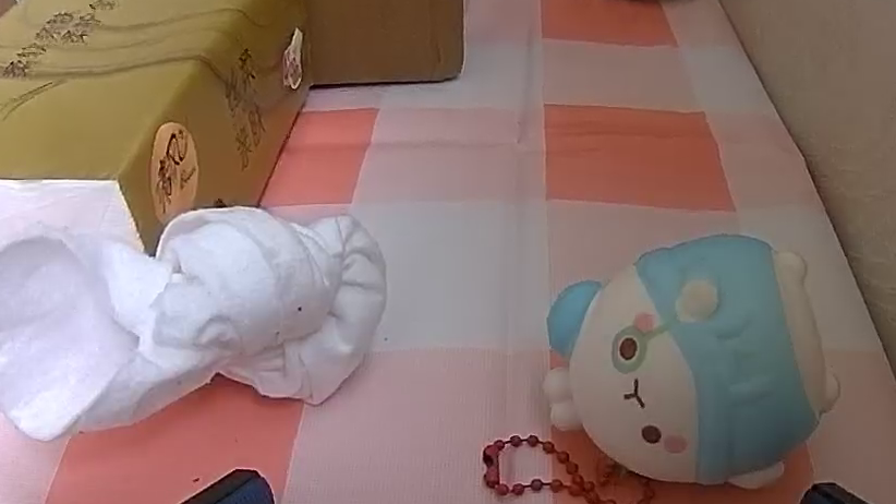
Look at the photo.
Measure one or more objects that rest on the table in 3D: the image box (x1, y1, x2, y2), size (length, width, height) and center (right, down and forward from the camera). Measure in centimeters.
1. blue and white toy: [544, 235, 839, 488], [5.2, 3.1, 4.6], [4.3, 2.6, 14.4] cm

